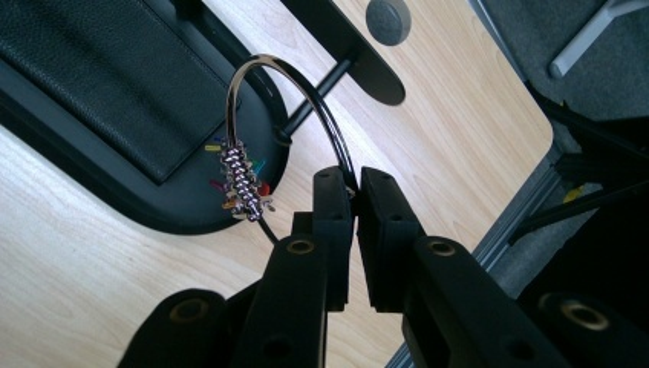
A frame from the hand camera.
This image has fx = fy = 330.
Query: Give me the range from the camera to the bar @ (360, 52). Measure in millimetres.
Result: approx. 119 millimetres
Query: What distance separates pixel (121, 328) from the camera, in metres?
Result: approx. 0.277 metres
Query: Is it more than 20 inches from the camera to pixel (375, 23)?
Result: no
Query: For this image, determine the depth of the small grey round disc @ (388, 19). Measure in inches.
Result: approx. 12.7 inches
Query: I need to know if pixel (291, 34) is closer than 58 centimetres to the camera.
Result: yes
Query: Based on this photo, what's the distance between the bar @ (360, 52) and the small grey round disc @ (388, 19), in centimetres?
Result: approx. 23.8 centimetres
